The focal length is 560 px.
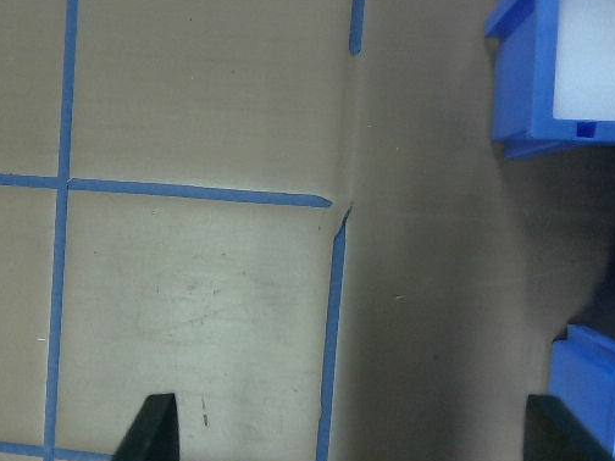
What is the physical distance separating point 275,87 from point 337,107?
0.178 ft

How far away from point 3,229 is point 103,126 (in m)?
0.128

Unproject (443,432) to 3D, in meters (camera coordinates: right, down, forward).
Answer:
(0.112, 0.166, 0.469)

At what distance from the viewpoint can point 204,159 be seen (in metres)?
0.471

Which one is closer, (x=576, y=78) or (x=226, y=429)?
(x=576, y=78)

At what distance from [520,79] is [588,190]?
0.121 metres

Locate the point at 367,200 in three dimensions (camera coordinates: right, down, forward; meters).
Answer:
(0.049, -0.025, 0.462)

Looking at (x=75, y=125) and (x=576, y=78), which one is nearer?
(x=576, y=78)

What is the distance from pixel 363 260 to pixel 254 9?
22.5 cm

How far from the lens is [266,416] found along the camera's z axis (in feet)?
1.570

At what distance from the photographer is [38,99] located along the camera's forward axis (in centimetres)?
47.8

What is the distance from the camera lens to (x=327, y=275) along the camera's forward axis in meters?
0.468

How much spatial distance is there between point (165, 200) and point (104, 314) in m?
0.112

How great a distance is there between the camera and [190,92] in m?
0.468

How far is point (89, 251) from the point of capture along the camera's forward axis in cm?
48.2

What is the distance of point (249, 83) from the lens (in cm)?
46.5

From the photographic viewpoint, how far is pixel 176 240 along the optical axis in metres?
0.476

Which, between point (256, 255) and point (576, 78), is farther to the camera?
point (256, 255)

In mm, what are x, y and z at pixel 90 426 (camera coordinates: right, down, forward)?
(-190, 171, 491)

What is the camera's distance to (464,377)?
0.465 metres

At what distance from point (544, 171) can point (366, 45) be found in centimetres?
17.4
